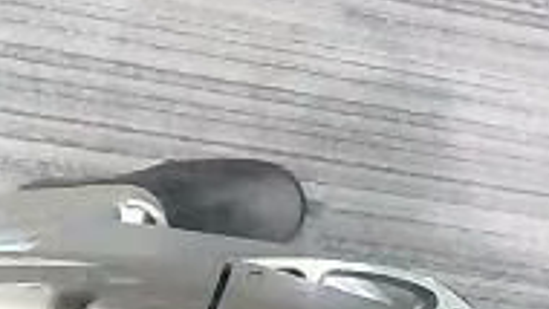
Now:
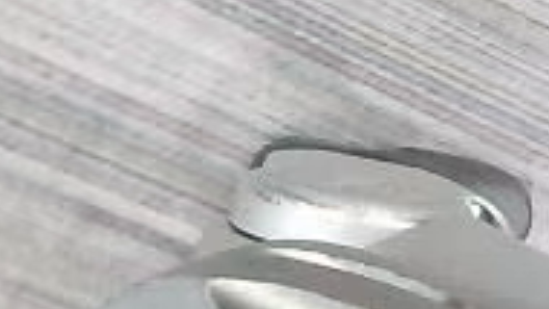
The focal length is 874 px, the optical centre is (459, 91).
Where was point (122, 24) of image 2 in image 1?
[192, 11]
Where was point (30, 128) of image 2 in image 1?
[137, 130]
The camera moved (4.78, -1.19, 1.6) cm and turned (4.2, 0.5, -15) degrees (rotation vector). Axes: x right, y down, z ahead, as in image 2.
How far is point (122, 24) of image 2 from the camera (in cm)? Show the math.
Match in image 1: (192, 11)
Lens distortion: small
Corrected for the turn = (192, 11) rotated by (-4.2, -0.5, 15) degrees = (207, 7)
Disparity in x = 207 - 122 = 85 px
Pixels from centre = 207 - 459 = -252 px
Depth = (focal length * move right - pixels from centre * move ahead) / disparity = (874 * 4.78 - (-252) * 1.6) / 85 = (4177.72 - (-403.2)) / 85 = 4580.92 / 85 = 53.9 cm
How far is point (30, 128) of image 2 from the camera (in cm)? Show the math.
Match in image 1: (137, 130)
Lens distortion: small
Corrected for the turn = (137, 130) rotated by (-4.2, -0.5, 15) degrees = (120, 108)
Disparity in x = 120 - 30 = 90 px
Pixels from centre = 120 - 459 = -339 px
Depth = (focal length * move right - pixels from centre * move ahead) / disparity = (874 * 4.78 - (-339) * 1.6) / 90 = (4177.72 - (-542.4)) / 90 = 4720.12 / 90 = 52.4 cm
